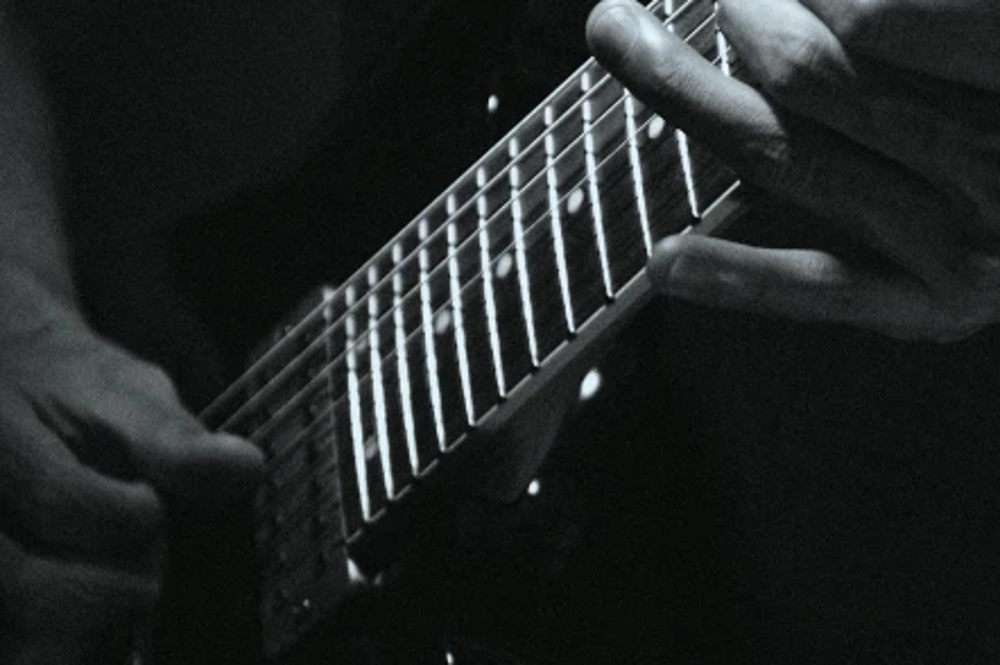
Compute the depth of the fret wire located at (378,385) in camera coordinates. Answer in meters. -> The camera is 0.607 meters from the fret wire located at (378,385).
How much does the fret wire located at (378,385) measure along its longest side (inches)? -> My estimate is 2.0 inches.
